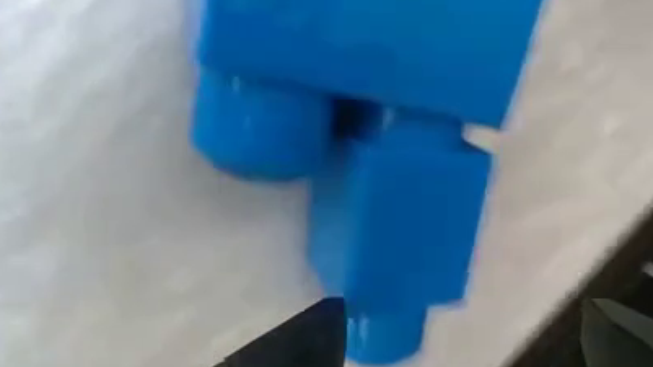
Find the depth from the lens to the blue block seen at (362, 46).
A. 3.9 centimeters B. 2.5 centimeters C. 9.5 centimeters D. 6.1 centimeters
C.
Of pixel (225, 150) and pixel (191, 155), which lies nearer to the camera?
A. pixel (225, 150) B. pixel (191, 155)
A.
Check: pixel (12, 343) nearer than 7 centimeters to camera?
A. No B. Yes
A.
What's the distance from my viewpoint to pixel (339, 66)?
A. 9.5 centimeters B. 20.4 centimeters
A.
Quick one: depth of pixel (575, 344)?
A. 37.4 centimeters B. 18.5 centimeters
B.
